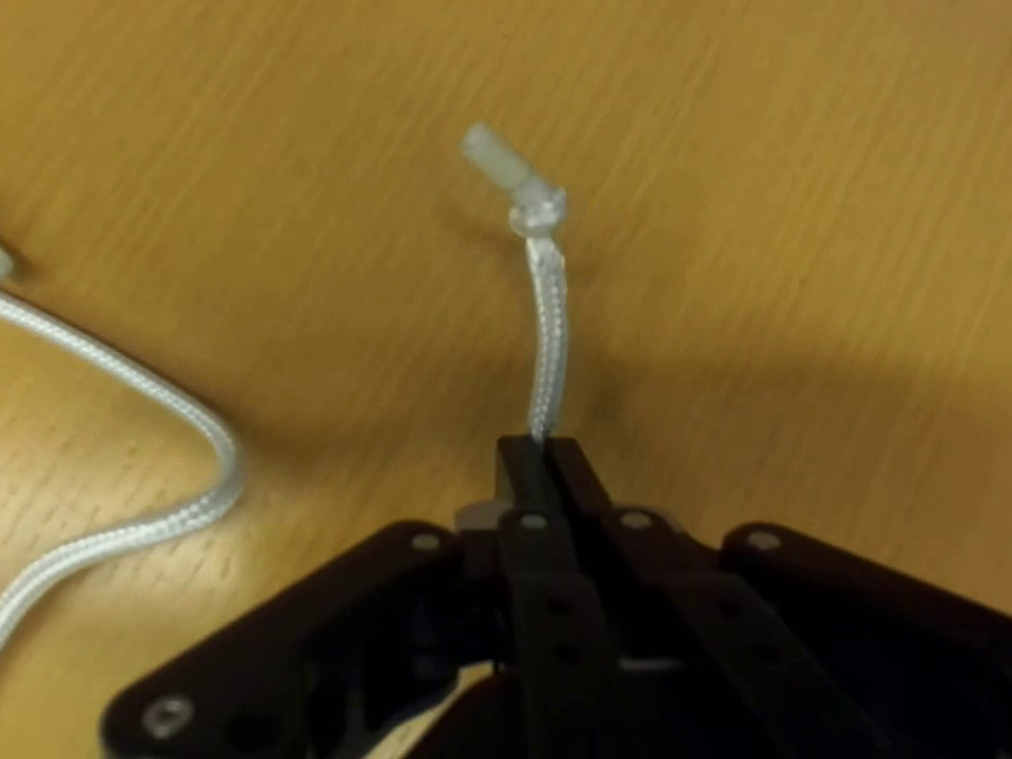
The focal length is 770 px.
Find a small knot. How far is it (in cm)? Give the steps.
Pixel: (536, 219)
Endpoints: (512, 229), (566, 207)
Apparent span = √((566 - 512)² + (229 - 207)²) = 58 px
Actual span ≈ 1.3 cm
Depth = focal length × actual span / apparent span = 770 × 1.3 / 58 = 17.3 cm
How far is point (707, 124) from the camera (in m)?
0.21
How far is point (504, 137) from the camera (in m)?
0.20
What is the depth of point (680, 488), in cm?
20.2
